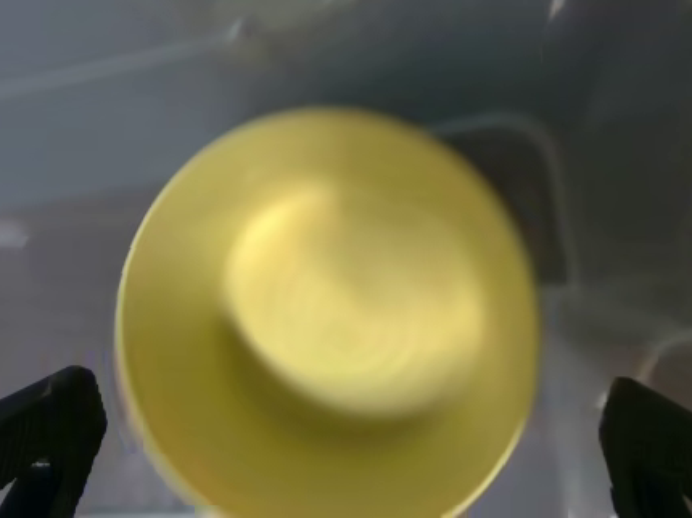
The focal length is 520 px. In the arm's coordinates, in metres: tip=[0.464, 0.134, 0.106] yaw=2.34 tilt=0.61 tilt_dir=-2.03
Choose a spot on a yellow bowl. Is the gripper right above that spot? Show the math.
Yellow bowl: at (329, 314)
Where the gripper would land: (405, 361)
Error right in the picture ≈ -0.029 m
Error up in the picture ≈ 0.017 m
Picture right, in the arm's axes = (cos(yaw), sin(yaw)) = (cos(2.34), sin(2.34)) = (-0.696, 0.718)
Picture up, in the arm's axes = (-sin(yaw), cos(yaw)) = (-0.718, -0.696)
Move = error right · picture right + error up · picture up = -0.029 · (-0.696, 0.718) + 0.017 · (-0.718, -0.696) = (0.008, -0.033) m
Target = tip + move = (0.464, 0.134) + (0.008, -0.033) = (0.472, 0.101) m
Distance to move = √(0.008² + (-0.033)²) = 0.034 m
Lined up (within 0.02 m)? 0.034 ≥ 0.02, so no
